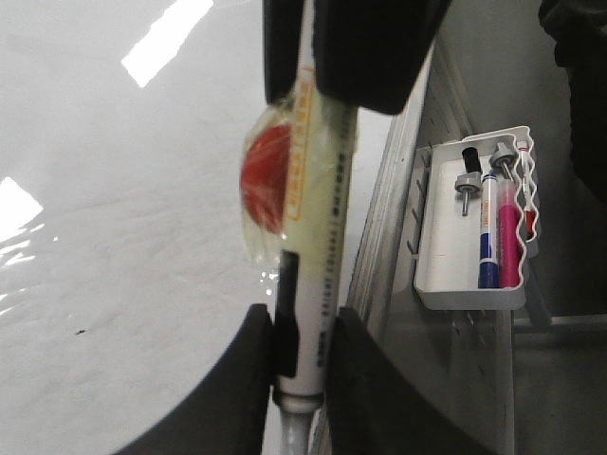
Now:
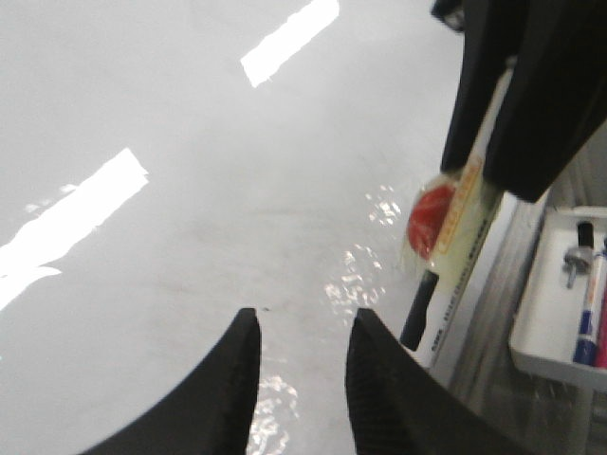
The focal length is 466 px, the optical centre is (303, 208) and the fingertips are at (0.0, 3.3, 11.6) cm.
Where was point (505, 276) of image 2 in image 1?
[383, 217]
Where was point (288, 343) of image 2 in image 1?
[118, 368]
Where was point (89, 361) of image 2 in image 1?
out of view
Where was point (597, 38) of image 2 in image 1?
out of view
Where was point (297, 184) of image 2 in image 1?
[118, 166]
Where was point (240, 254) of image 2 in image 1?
[40, 270]
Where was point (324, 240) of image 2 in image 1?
[161, 226]
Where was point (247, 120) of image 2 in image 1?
[47, 104]
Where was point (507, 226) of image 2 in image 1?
[380, 165]
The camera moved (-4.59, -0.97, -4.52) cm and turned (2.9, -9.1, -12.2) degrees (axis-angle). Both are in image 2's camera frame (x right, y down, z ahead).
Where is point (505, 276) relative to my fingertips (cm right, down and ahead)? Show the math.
In image 1: (383, 217)
Lens distortion: small
Without the rotation = (383, 217) rotated by (-2.9, 9.1, 12.2) degrees = (455, 267)
Parallax in x = 455 − 505 = -50 px
Pixels from centre = 455 − 303 = 152 px
Depth = (focal length × move right − pixels from centre × move ahead) / parallax = (466 × (-4.59) − 152 × (-4.52)) / (-50) = (-2138.94 − (-687.04)) / (-50) = -1451.9 / (-50) = 29.0 cm
Right of the camera ≈ 12.4 cm
Down from the camera ≈ 4.2 cm
Offset = (right, down, depth) − fingertips = (12.4, 4.2, 29.0) − (0.0, 3.3, 11.6) = (12.4, 0.9, 17.4) cm
Between the fingers? no
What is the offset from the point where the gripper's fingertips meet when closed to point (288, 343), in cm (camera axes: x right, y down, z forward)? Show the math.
In image 1: (118, 368)
Lens distortion: small
Without the rotation = (118, 368) rotated by (-2.9, 9.1, 12.2) degrees = (166, 352)
Parallax in x = 166 − 288 = -122 px
Pixels from centre = 166 − 303 = -137 px
Depth = (focal length × move right − pixels from centre × move ahead) / parallax = (466 × (-4.59) − (-137) × (-4.52)) / (-122) = (-2138.94 − 619.24) / (-122) = -2758.18 / (-122) = 22.6 cm
Right of the camera = (x − centre x) × depth / focal length = (288 − 303) × 22.6 / 466 = -0.7 cm
Down from the camera = (y − centre y) × depth / focal length = (343 − 208) × 22.6 / 466 = 6.5 cm
Offset = (right, down, depth) − fingertips = (-0.7, 6.5, 22.6) − (0.0, 3.3, 11.6) = (-0.7, 3.2, 11.0) cm
Between the fingers? no
